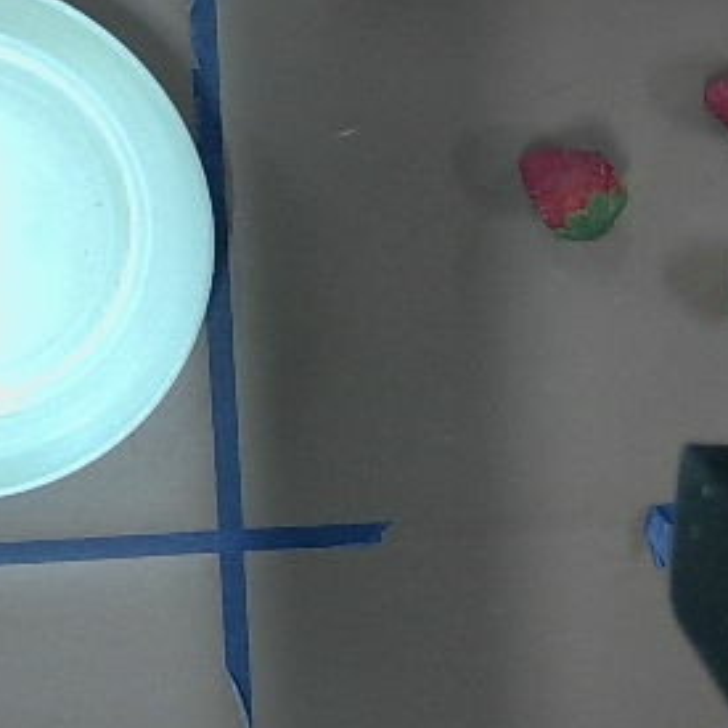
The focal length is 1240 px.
Query: Is the red strawberry seen at (575, 186) too wide to fit between gripper fingers opened all the way to 10mm? (Y/N)
Result: Y
Query: Considering only horizontal position, should the red strawberry seen at (575, 186) be moved right or left to be centred in the frame?
Result: left
